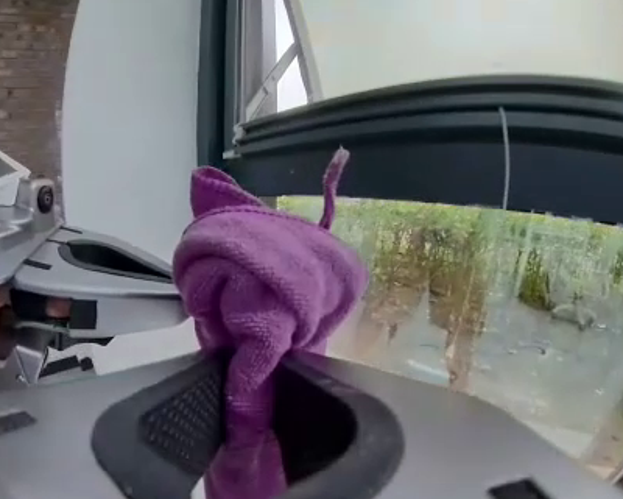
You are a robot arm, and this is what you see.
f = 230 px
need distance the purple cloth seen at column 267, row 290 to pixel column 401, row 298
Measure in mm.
379 mm

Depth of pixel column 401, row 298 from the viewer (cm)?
41.3 cm

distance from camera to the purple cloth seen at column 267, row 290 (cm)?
8.2 cm

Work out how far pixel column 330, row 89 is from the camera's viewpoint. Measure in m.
0.496 m

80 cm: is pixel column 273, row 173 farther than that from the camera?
no

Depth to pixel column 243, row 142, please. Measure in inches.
14.7 in

